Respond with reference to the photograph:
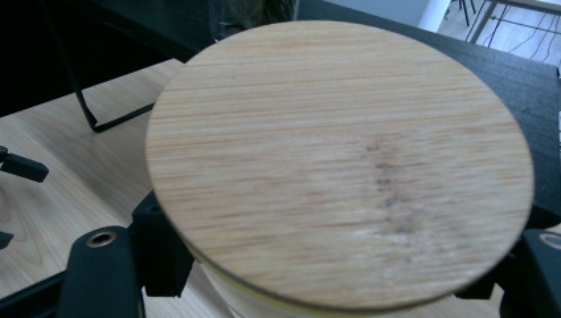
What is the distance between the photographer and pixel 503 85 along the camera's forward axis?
0.199 m

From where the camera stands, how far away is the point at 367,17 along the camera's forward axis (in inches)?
11.40

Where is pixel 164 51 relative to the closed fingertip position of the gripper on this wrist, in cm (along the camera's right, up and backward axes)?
(-9.7, 8.9, -10.7)

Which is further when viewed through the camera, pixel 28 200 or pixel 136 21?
pixel 28 200

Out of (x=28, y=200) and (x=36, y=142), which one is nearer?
(x=28, y=200)

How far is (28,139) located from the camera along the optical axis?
423 millimetres

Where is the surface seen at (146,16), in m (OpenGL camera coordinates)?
(-0.110, 0.116, -0.235)

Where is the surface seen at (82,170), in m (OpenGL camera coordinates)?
(-0.269, -0.016, -0.390)

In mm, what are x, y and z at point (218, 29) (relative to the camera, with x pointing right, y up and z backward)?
(-43, 91, -202)

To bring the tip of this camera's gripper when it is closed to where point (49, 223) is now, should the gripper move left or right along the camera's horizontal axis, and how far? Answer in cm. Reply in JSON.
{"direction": "left", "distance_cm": 27.4}

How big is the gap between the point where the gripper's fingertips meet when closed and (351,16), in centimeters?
23.7

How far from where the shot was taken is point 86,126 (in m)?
0.455

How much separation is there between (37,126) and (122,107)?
123mm

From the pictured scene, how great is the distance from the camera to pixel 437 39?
263mm

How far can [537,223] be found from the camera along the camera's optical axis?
11.9 centimetres

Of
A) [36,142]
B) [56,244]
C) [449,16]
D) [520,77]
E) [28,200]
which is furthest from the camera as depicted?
[449,16]

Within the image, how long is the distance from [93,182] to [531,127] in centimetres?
44.6

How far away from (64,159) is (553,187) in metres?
0.504

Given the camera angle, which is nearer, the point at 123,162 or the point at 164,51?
the point at 164,51

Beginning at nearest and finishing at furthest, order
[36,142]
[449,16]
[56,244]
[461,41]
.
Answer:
1. [461,41]
2. [56,244]
3. [36,142]
4. [449,16]

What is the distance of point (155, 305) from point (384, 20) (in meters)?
0.360

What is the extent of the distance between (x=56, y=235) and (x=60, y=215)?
2.8cm

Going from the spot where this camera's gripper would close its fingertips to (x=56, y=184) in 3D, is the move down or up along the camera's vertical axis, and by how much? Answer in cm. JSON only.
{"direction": "down", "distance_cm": 2.7}

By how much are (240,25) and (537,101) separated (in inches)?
7.88

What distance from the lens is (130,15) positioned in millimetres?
234

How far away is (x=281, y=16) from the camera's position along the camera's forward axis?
19.5 centimetres

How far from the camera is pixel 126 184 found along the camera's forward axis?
37.8cm
